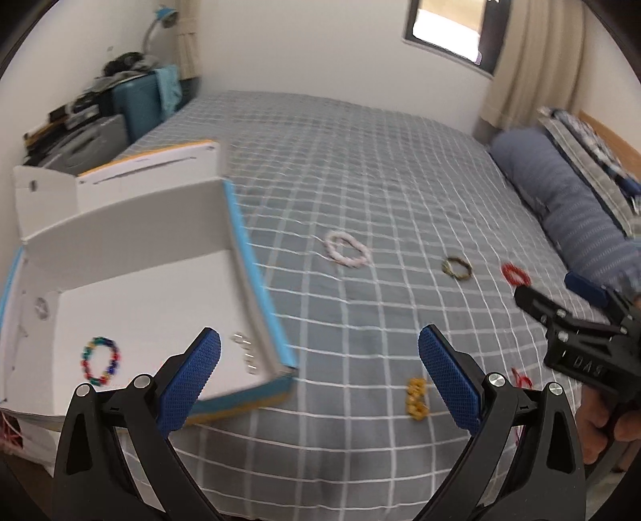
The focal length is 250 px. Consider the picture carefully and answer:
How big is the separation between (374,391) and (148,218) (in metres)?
0.334

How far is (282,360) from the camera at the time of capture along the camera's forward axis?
143 mm

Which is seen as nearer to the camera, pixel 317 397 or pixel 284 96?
pixel 317 397

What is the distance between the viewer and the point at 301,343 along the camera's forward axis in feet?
0.873

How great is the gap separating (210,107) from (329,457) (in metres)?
1.178

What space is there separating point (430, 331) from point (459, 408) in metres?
0.041

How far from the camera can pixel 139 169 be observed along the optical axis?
37.5 cm

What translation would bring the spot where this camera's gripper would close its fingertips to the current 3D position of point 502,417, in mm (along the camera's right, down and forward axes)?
(53, 9, -85)

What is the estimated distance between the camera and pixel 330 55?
815 millimetres

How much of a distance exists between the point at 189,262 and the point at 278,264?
130 millimetres

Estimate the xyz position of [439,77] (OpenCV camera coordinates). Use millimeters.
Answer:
(570, -875, 809)

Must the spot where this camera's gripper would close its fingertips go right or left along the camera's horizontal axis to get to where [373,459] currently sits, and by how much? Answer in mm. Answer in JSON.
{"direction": "right", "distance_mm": 56}

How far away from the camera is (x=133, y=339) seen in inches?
8.94

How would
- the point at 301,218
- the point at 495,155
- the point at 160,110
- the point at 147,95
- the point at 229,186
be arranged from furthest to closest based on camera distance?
1. the point at 495,155
2. the point at 160,110
3. the point at 147,95
4. the point at 301,218
5. the point at 229,186

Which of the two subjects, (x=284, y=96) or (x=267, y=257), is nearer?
(x=267, y=257)

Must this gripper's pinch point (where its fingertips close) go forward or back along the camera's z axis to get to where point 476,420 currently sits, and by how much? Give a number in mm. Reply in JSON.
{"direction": "back", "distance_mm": 77}

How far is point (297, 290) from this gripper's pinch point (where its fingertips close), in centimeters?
18.5

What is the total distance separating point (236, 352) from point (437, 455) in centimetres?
25.5

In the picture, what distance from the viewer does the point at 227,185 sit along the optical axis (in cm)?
25.4

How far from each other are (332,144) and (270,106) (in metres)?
0.394

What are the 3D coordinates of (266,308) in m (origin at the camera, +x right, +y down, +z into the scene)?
(-0.036, 0.031, 0.165)

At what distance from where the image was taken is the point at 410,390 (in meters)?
0.240

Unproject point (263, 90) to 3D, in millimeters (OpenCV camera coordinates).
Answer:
(-265, -838, 957)

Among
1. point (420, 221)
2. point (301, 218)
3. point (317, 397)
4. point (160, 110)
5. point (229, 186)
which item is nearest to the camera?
point (317, 397)

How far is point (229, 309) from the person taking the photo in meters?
0.282

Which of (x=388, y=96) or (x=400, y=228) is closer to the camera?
(x=400, y=228)

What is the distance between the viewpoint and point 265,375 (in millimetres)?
237
